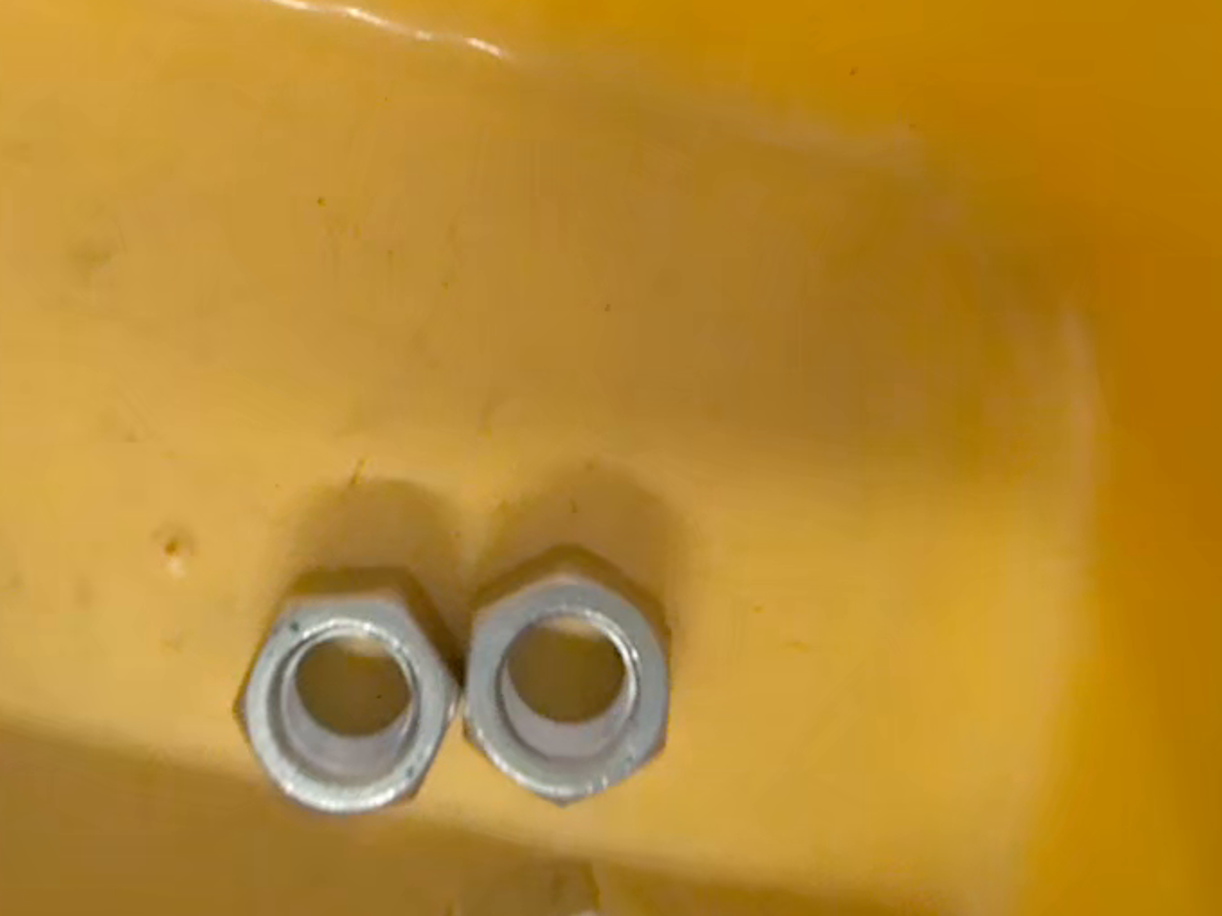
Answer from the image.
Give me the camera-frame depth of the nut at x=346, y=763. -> Approx. 14.5 cm
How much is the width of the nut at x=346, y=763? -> Approx. 2.3 cm
